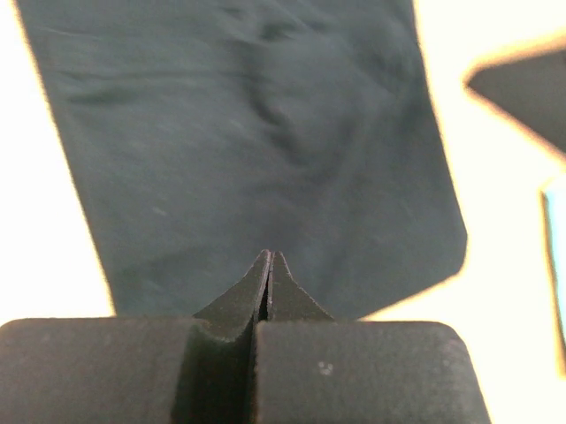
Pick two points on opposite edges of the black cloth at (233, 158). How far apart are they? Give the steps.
Actual size ≈ 26.1 cm
Edges: (67, 158), (444, 158)
Size in the image = 444 − 67 = 377 px
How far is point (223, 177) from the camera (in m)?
0.216
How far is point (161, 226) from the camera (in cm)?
20.5
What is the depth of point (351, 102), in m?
0.243
